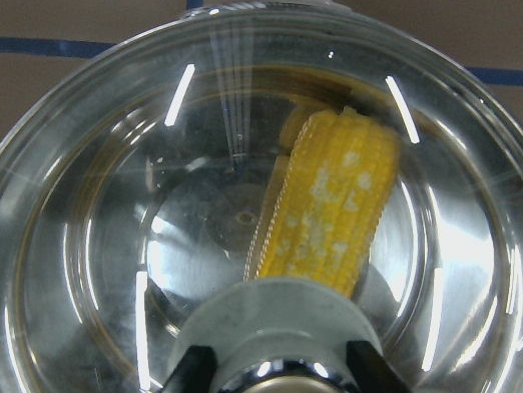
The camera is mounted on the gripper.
Operator: How much left-right adjustment before the fingers are lined up with the corn at (342,164), in meters? Roughly is fine. Just the number. Use signs: + is right.
Robot: 0.03
Operator: Estimate the sideways and vertical offset of the lid from the gripper's line of sight. Report lengths in meters. Roughly is fine. Just the number. Positive means right and up.
Robot: -0.08, 0.04
Operator: Would moving the gripper 0.1 m in its pointing direction leave it still before the corn at (342,164)?
Robot: No.
Operator: Is the gripper going to be short of the lid even after moving 0.063 m in the direction it points?
Robot: Yes.
